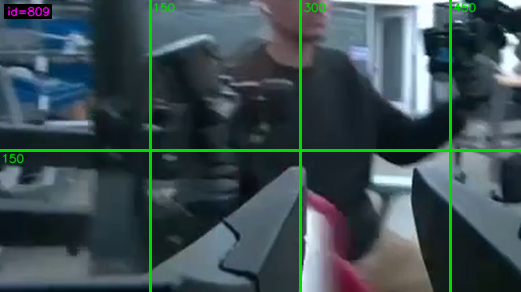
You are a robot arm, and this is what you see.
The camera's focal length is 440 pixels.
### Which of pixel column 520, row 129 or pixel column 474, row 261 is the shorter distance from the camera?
Pixel column 474, row 261

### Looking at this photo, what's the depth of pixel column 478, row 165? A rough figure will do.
3.8 metres

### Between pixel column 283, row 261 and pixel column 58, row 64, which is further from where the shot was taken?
Pixel column 58, row 64

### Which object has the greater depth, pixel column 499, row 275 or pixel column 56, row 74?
Pixel column 56, row 74

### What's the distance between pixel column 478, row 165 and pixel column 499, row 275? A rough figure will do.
4.3 metres

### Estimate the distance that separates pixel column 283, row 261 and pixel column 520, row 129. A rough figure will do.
4.4 metres

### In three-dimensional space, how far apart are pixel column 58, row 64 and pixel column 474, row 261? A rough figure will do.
4.4 metres

